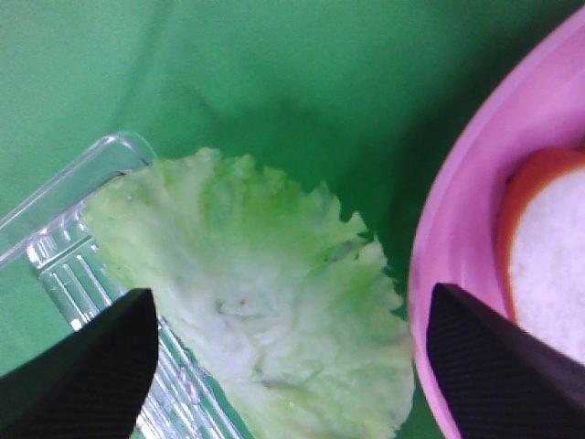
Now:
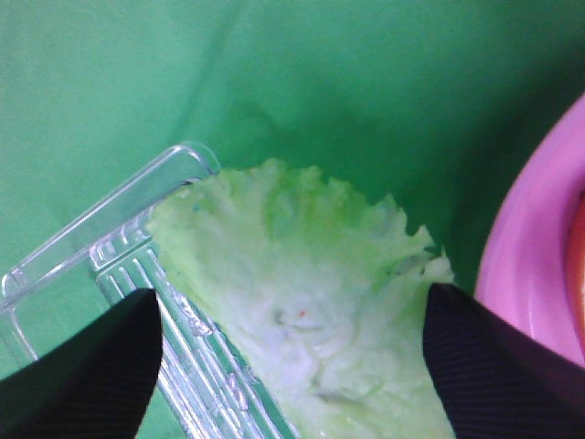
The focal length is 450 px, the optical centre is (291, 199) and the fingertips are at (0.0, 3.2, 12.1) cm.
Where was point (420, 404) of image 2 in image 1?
[359, 386]
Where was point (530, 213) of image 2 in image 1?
[461, 196]
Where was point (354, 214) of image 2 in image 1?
[290, 202]
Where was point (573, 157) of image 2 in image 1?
[499, 144]
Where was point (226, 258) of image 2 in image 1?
[164, 250]
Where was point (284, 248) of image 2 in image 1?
[222, 238]
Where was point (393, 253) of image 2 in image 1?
[329, 240]
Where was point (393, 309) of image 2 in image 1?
[330, 294]
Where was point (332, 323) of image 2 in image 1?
[272, 310]
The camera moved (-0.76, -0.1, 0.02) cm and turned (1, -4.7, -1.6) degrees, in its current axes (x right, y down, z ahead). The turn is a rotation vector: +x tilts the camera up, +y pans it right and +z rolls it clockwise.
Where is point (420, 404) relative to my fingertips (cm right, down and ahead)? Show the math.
Same point in image 1: (359, 386)
Lens distortion: small
Without the rotation = (359, 386) rotated by (-1, 4.7, 1.6) degrees = (392, 401)
Parallax in x = 392 - 420 = -28 px
Pixels from centre = 392 - 291 = 101 px
Depth = (focal length × move right - pixels from centre × move ahead) / parallax = (450 × (-0.76) - 101 × 0.02) / (-28) = (-342 - 2.02) / (-28) = -344.02 / (-28) = 12.3 cm
Right of the camera = (x - centre x) × depth / focal length = (420 - 291) × 12.3 / 450 = 3.5 cm
Down from the camera = (y - centre y) × depth / focal length = (404 - 199) × 12.3 / 450 = 5.6 cm
From the fingertips = (right, down, depth) - fingertips = (3.5, 5.6, 12.3) - (0.0, 3.2, 12.1) = (3.5, 2.4, 0.2) cm
Between the fingers? no
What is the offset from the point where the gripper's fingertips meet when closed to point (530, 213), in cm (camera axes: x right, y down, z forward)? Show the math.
Same point in image 1: (461, 196)
Lens distortion: small
Without the rotation = (461, 196) rotated by (-1, 4.7, 1.6) degrees = (505, 209)
Parallax in x = 505 - 530 = -25 px
Pixels from centre = 505 - 291 = 214 px
Depth = (focal length × move right - pixels from centre × move ahead) / parallax = (450 × (-0.76) - 214 × 0.02) / (-25) = (-342 - 4.28) / (-25) = -346.28 / (-25) = 13.9 cm
Right of the camera = (x - centre x) × depth / focal length = (530 - 291) × 13.9 / 450 = 7.4 cm
Down from the camera = (y - centre y) × depth / focal length = (213 - 199) × 13.9 / 450 = 0.4 cm
From the fingertips = (right, down, depth) - fingertips = (7.4, 0.4, 13.9) - (0.0, 3.2, 12.1) = (7.4, -2.8, 1.8) cm
Between the fingers? no
